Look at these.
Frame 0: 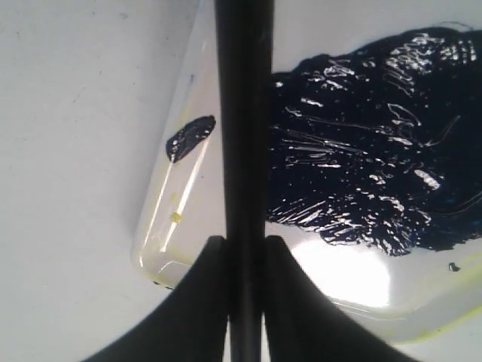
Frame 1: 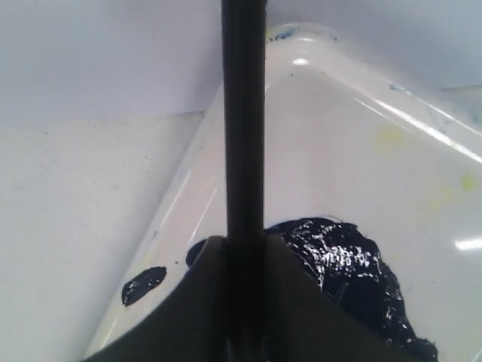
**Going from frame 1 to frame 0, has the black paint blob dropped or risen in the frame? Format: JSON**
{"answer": "risen"}

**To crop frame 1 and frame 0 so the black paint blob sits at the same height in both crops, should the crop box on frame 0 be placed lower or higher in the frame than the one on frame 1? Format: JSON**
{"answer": "higher"}

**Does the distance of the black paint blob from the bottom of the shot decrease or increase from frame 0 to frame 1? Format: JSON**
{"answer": "decrease"}

